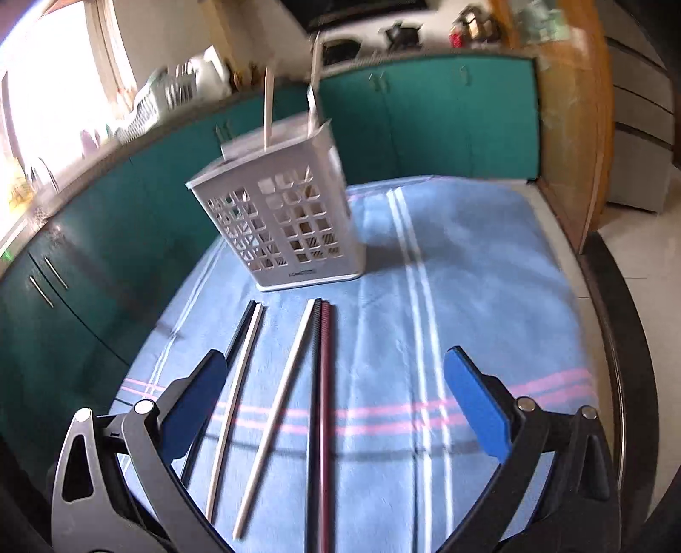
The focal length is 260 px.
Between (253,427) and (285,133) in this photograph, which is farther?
(285,133)

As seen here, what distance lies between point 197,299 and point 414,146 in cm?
136.3

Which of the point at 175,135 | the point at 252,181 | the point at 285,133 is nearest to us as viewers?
the point at 252,181

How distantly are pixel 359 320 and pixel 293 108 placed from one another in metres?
1.29

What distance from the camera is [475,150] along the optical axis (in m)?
1.17

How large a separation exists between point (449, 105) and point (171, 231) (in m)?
1.35

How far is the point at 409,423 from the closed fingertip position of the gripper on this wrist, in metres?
0.09

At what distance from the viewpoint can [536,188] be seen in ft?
3.64

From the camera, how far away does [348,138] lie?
4.483 ft

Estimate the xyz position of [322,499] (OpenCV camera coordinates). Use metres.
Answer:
(-0.010, 0.151, 0.130)

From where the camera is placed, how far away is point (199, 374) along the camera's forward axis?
8.3 cm

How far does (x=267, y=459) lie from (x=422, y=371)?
0.14 m

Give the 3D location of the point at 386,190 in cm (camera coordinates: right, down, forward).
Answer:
(7.7, -13.2, 38.5)

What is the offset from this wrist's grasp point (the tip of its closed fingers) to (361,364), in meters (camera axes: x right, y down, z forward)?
(0.019, 0.036, 0.077)

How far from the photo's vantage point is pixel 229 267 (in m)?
0.38

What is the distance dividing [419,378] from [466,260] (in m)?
0.14

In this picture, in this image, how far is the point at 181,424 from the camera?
0.214ft

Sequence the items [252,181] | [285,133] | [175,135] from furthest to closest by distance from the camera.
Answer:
1. [175,135]
2. [285,133]
3. [252,181]

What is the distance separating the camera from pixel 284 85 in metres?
1.04

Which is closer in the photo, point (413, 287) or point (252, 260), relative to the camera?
point (413, 287)

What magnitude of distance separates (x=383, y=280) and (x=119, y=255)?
0.64 m

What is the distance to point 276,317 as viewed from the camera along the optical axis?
27.6 centimetres

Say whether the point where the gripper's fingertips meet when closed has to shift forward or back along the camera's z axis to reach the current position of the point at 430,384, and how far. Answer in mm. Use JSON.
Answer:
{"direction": "forward", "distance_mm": 45}

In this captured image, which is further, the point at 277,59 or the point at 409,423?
the point at 277,59

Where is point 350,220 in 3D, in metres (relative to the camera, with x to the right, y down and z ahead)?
(0.013, -0.056, 0.259)

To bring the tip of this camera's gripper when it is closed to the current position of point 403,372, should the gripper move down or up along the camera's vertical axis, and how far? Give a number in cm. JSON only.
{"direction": "down", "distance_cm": 3.8}

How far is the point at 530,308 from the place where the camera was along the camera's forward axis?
18.5 centimetres
